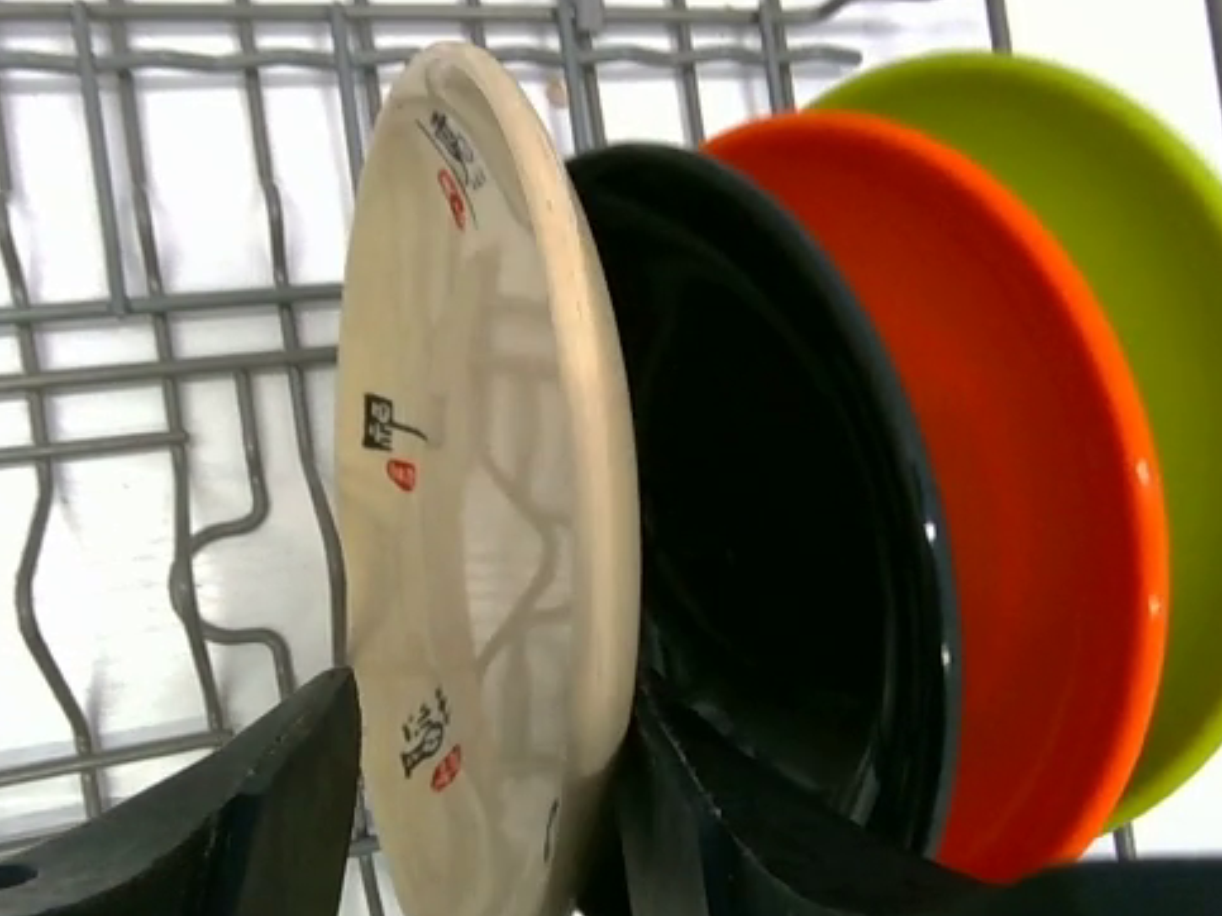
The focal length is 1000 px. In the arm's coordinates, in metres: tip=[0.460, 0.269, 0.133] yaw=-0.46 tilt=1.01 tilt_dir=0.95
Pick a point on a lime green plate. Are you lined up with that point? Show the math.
Lime green plate: at (1200, 327)
Going straight down, the gripper lands at: (477, 690)
Gap right in the image ≈ 0.095 m
Gap up in the image ≈ 0.049 m
Image right, in the arm's axes = (cos(yaw), sin(yaw)) = (cos(-0.46), sin(-0.46)) = (0.896, -0.444)
Image up, in the arm's axes = (-sin(yaw), cos(yaw)) = (0.444, 0.896)
Move = gap right × image right + gap up × image up = 0.095 × (0.896, -0.444) + 0.049 × (0.444, 0.896) = (0.107, 0.002) m
Target = tip + move = (0.460, 0.269) + (0.107, 0.002) = (0.567, 0.271) m
Length of the move = √(0.107² + 0.002²) = 0.107 m
Lined up (within 0.02 m)? 0.107 ≥ 0.02, so no
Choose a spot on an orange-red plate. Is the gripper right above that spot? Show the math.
Orange-red plate: at (1023, 504)
Going straight down, the gripper lands at: (477, 690)
Gap right in the image ≈ 0.071 m
Gap up in the image ≈ 0.025 m
Image right, in the arm's axes = (cos(yaw), sin(yaw)) = (cos(-0.46), sin(-0.46)) = (0.896, -0.444)
Image up, in the arm's axes = (-sin(yaw), cos(yaw)) = (0.444, 0.896)
Move = gap right × image right + gap up × image up = 0.071 × (0.896, -0.444) + 0.025 × (0.444, 0.896) = (0.075, -0.009) m
Target = tip + move = (0.460, 0.269) + (0.075, -0.009) = (0.535, 0.260) m
Length of the move = √(0.075² + (-0.009)²) = 0.076 m
Lined up (within 0.02 m)? 0.076 ≥ 0.02, so no
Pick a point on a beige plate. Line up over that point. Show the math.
Beige plate: at (479, 504)
Going straight down, the gripper lands at: (477, 690)
Gap right in the image ≈ 0.000 m
Gap up in the image ≈ 0.029 m
Image right, in the arm's axes = (cos(yaw), sin(yaw)) = (cos(-0.46), sin(-0.46)) = (0.896, -0.444)
Image up, in the arm's axes = (-sin(yaw), cos(yaw)) = (0.444, 0.896)
Move = gap right × image right + gap up × image up = 0.000 × (0.896, -0.444) + 0.029 × (0.444, 0.896) = (0.013, 0.026) m
Target = tip + move = (0.460, 0.269) + (0.013, 0.026) = (0.473, 0.295) m
Length of the move = √(0.013² + 0.026²) = 0.029 m
Lined up before moving (within 0.02 m)? 0.029 ≥ 0.02, so no
